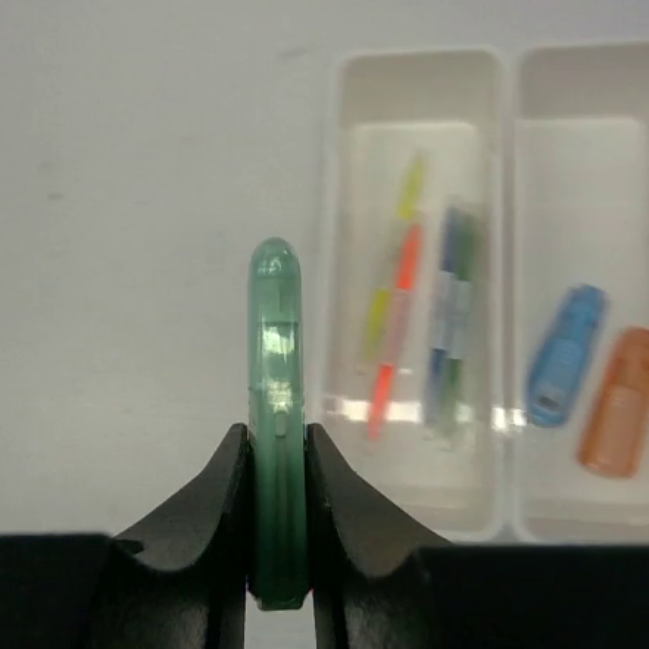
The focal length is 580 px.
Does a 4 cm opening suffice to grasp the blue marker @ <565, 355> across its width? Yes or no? yes
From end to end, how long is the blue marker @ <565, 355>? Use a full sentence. The longest measurement of the blue marker @ <565, 355> is around 8.8 cm.
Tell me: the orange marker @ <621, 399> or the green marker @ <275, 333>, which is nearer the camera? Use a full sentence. In the depth comparison of the orange marker @ <621, 399> and the green marker @ <275, 333>, the closer one is the green marker.
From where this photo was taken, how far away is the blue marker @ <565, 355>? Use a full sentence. As far as I can tell, the blue marker @ <565, 355> is 32.6 cm from the camera.
